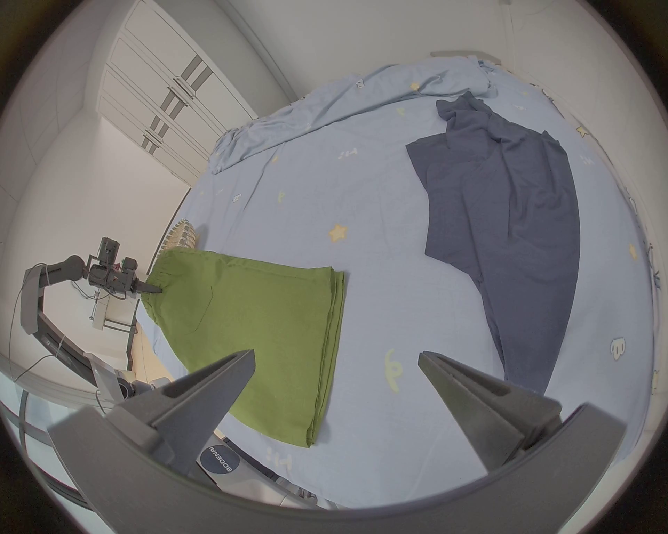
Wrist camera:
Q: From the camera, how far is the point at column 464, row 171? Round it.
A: 24 centimeters
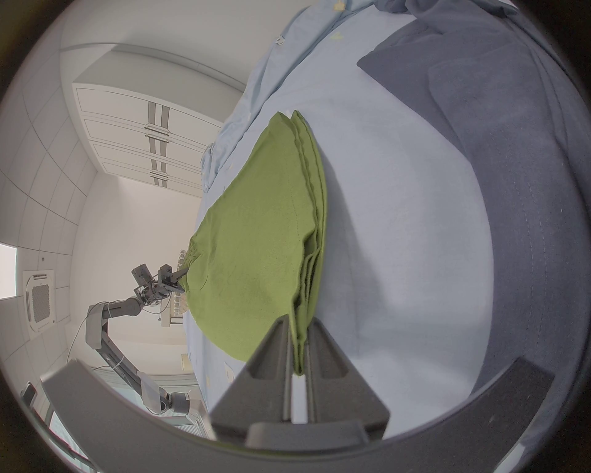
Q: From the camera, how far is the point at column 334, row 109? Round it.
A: 14 centimeters
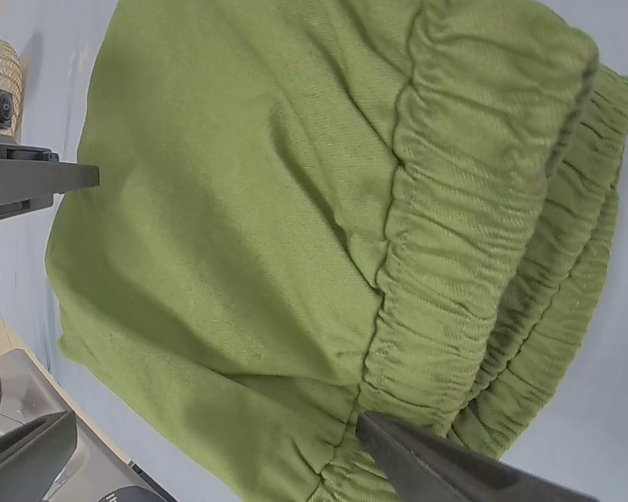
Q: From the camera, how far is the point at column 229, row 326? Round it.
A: 12 centimeters
